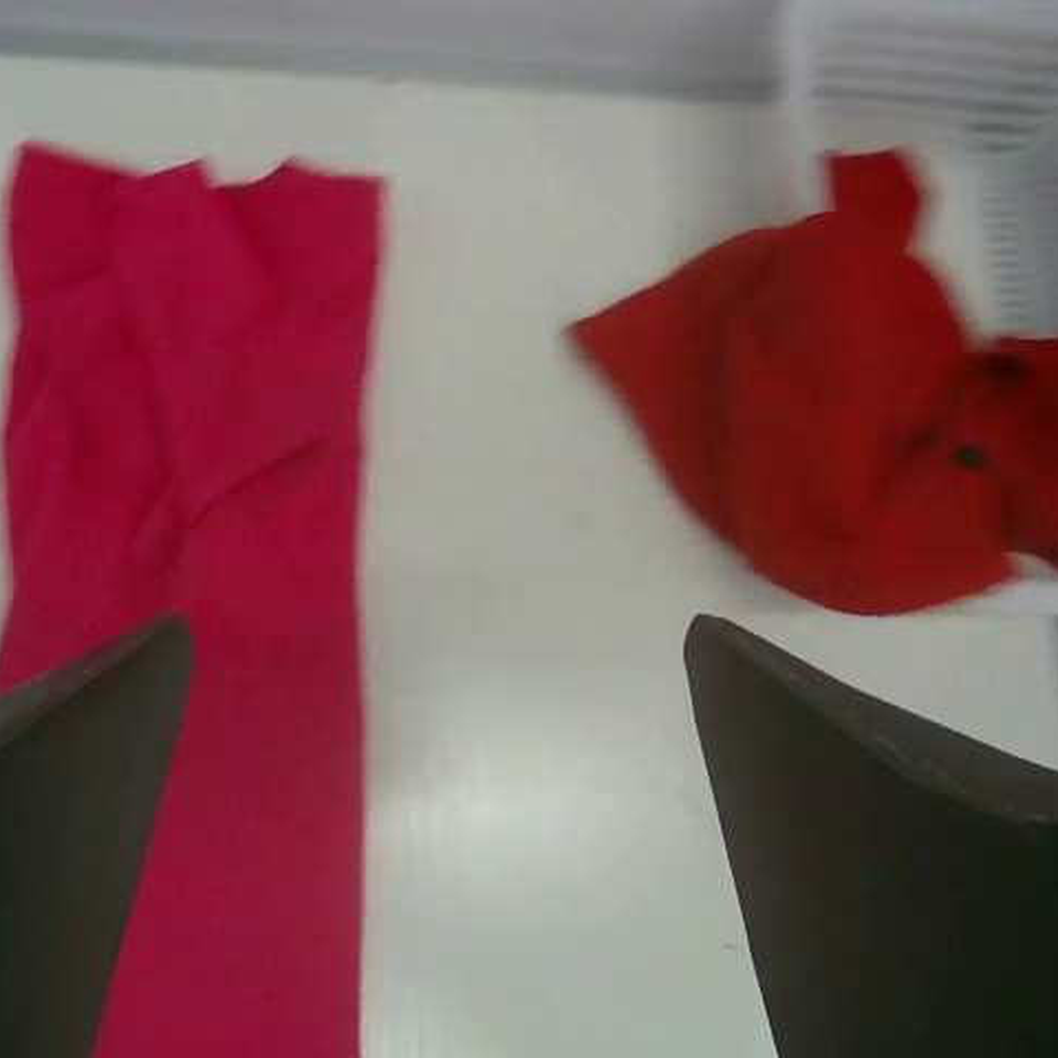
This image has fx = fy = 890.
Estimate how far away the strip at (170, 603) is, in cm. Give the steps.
True size: about 17.6 cm
Opposite edges: (9, 599), (357, 608)
Apparent size = sqrt((357 - 9)^2 + (608 - 599)^2) = 348 px
Depth = focal length * true size / apparent size = 890 * 17.6 / 348 = 45.0 cm
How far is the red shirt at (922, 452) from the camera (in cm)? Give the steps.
True size: about 22.4 cm
Opposite edges: (771, 230), (1009, 580)
Apparent size = sqrt((1009 - 771)^2 + (580 - 230)^2) = 423 px
Depth = focal length * true size / apparent size = 890 * 22.4 / 423 = 47.1 cm
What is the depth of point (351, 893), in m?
0.439
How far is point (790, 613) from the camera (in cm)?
53.6
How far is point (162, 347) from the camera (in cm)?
47.1
